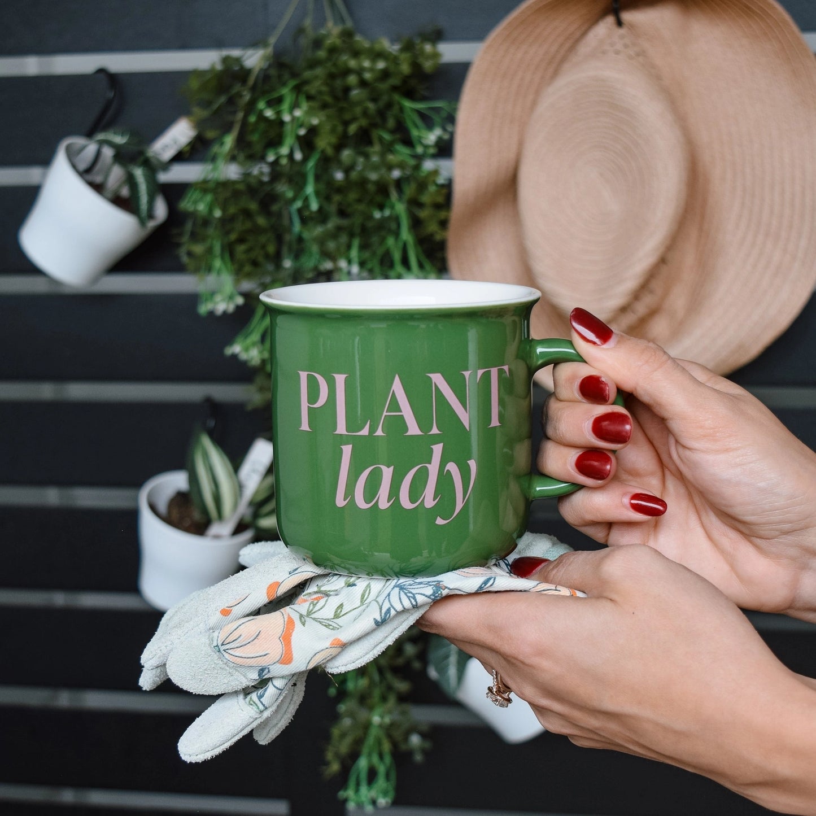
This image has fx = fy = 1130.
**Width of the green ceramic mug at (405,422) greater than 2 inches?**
yes

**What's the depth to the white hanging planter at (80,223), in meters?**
0.669 meters

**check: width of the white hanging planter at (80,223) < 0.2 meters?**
yes

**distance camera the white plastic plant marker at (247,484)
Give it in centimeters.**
70.2 centimeters

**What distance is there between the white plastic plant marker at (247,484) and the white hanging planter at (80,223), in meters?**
0.185 meters

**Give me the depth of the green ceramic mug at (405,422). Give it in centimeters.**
41.7 centimeters

